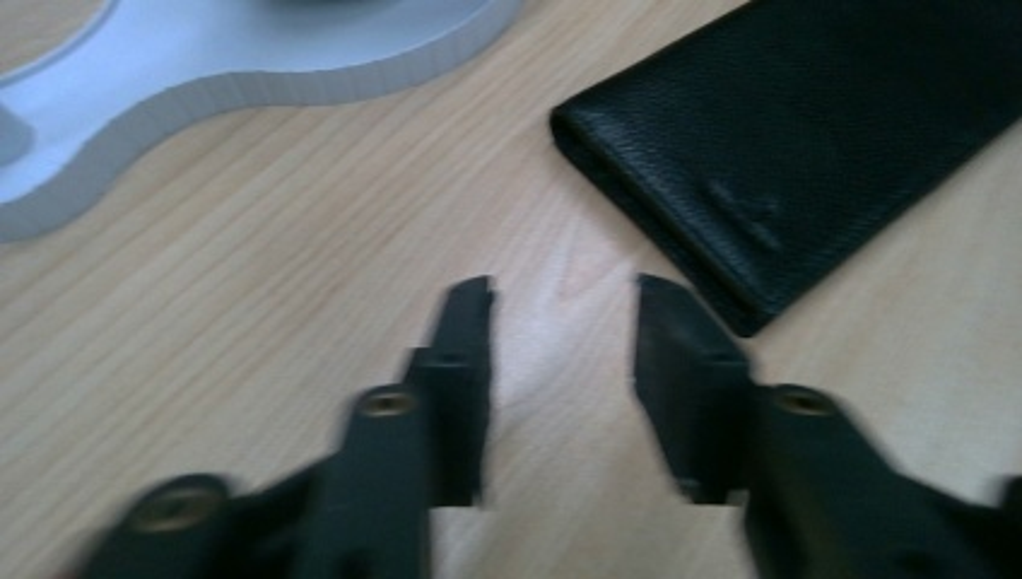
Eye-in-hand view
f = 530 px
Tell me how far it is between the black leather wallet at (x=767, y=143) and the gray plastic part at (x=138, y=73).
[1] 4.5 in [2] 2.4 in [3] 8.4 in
[3] 8.4 in
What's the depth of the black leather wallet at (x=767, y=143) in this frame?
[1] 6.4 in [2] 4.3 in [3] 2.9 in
[1] 6.4 in
